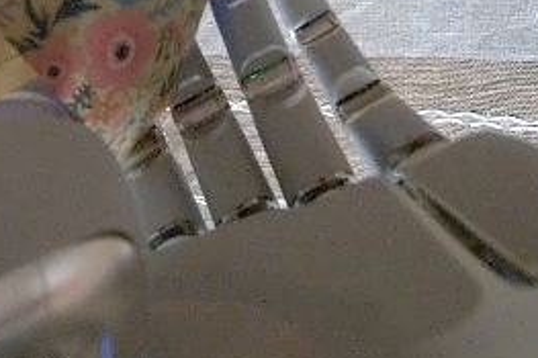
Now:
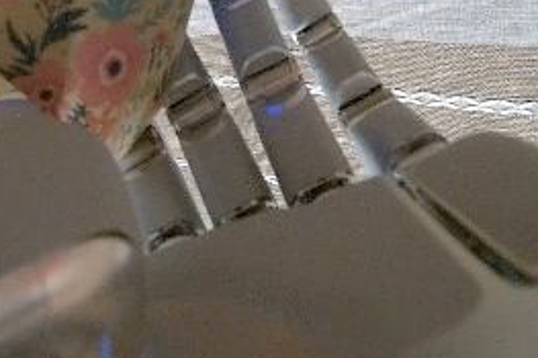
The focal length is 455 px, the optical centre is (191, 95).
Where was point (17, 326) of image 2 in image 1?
on the gripper
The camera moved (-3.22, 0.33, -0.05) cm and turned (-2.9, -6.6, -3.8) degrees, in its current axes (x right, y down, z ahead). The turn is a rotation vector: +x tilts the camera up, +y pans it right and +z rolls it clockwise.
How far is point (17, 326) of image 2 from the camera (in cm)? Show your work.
In image 1: it moves with the camera, so can't triangulate
Depth ≈ 4.5 cm
